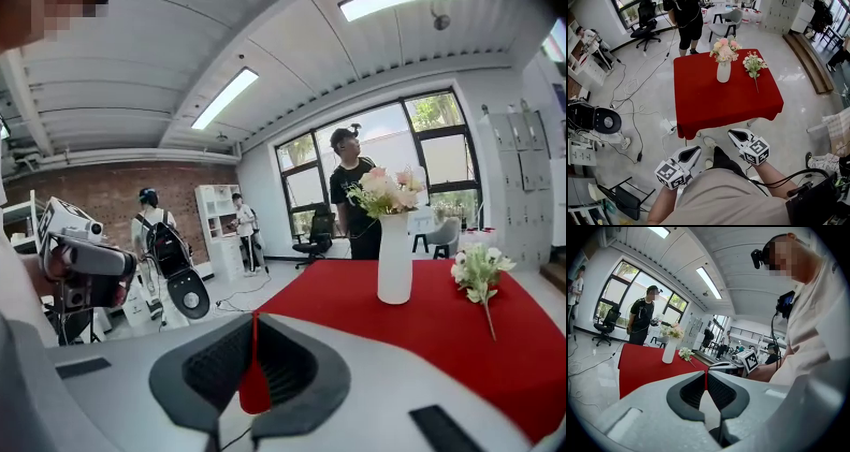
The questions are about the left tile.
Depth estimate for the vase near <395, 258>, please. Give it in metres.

0.37 m

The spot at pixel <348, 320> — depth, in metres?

0.37 m

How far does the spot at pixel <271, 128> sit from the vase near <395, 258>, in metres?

3.48 m

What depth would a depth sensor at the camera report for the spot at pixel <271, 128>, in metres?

3.11 m

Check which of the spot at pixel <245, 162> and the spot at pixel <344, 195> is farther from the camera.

The spot at pixel <245, 162>

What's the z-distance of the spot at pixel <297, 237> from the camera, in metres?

3.64 m

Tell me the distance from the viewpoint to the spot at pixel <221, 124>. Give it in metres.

2.59 m

